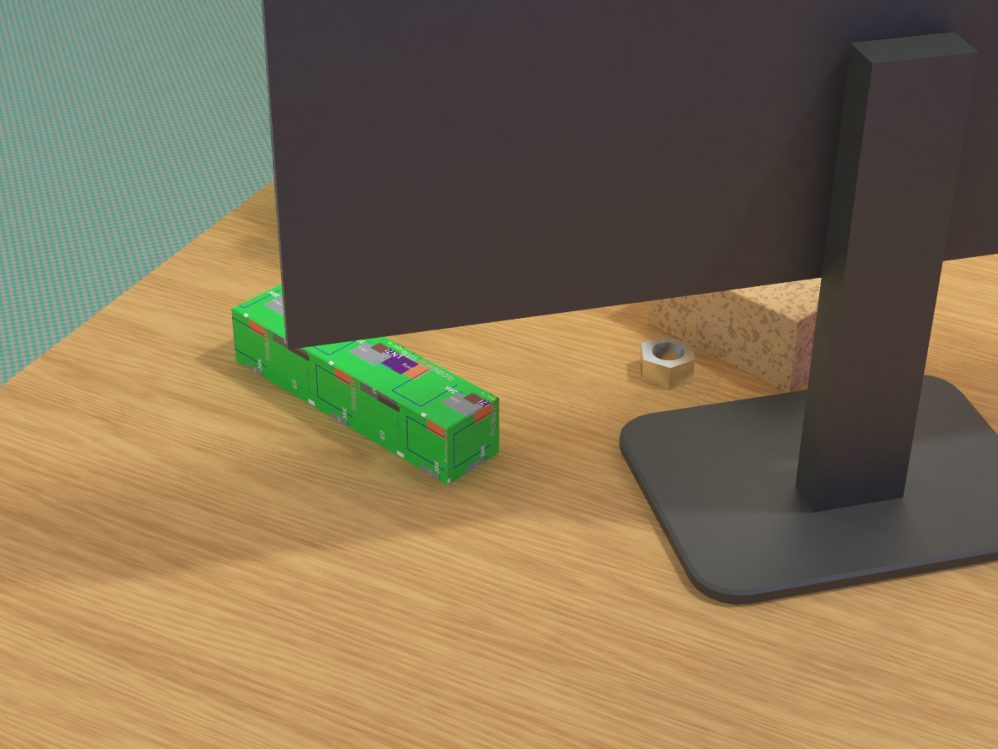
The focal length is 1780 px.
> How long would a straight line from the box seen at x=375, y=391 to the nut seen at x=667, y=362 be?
Around 18.9 centimeters.
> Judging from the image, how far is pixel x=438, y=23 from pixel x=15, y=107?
Around 278.0 centimeters.
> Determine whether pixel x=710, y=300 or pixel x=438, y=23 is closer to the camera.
pixel x=438, y=23
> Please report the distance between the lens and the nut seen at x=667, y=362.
Somewhere near 110.6 centimeters.
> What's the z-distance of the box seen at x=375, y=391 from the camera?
I'd say 104.0 centimeters.
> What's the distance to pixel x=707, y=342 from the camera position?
Somewhere near 114.2 centimeters.
